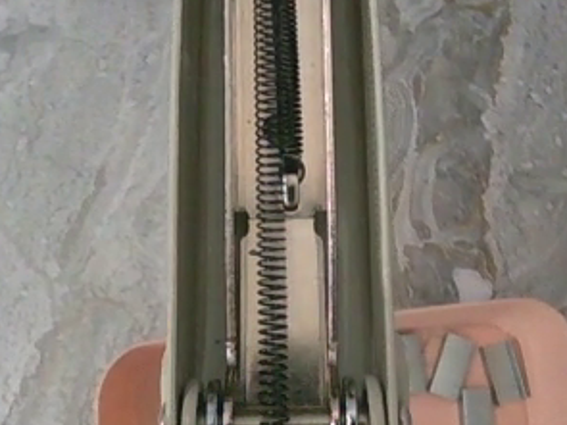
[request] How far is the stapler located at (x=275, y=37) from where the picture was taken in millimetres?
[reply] Approximately 88 mm.
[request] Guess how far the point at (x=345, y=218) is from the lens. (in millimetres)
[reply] It's about 87 mm away.
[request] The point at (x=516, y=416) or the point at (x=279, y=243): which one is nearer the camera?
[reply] Closer: the point at (x=279, y=243)
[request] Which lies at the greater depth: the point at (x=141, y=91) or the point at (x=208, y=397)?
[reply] The point at (x=141, y=91) is more distant.
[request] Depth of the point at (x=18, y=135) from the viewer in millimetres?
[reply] About 322 mm.
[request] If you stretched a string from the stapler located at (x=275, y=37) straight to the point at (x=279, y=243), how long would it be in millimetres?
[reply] approx 24 mm
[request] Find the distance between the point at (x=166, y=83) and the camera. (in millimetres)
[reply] Around 333 mm.
